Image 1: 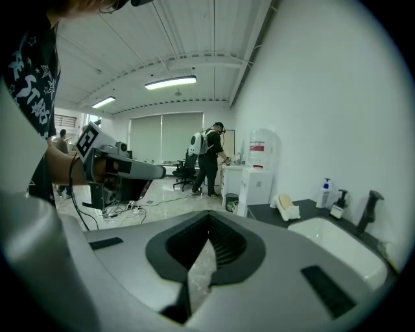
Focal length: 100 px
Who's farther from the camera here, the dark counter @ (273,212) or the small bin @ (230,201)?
small bin
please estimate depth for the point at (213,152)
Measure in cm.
183
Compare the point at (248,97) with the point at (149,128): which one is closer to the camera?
point at (248,97)
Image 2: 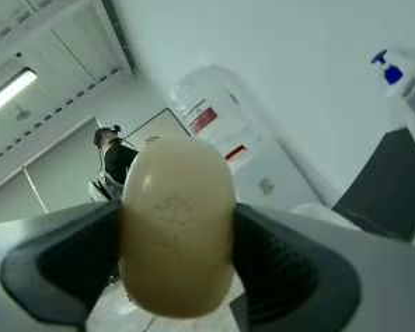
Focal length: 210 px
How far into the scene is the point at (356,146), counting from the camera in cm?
53
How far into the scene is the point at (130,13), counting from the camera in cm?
133
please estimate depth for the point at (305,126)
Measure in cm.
67
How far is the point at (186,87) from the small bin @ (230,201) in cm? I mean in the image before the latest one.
311
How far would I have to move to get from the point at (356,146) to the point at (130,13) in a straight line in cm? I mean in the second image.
177
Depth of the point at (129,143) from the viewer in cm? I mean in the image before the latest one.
352
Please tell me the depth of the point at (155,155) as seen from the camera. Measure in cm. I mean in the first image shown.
356
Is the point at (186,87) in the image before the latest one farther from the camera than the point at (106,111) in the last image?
Nope.
